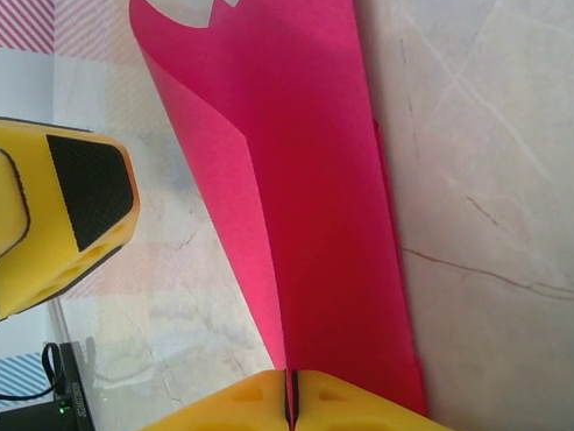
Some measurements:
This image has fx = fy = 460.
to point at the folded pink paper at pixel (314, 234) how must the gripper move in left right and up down right 0.2 inches, up 1.1 inches
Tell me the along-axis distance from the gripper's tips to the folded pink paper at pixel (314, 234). 0.7 inches
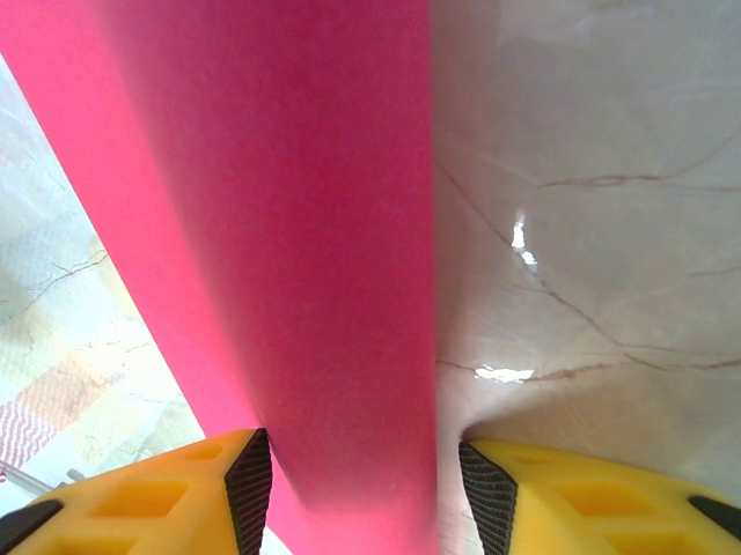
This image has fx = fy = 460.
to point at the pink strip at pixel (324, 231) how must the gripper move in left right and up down left 0.3 inches, up 2.1 inches
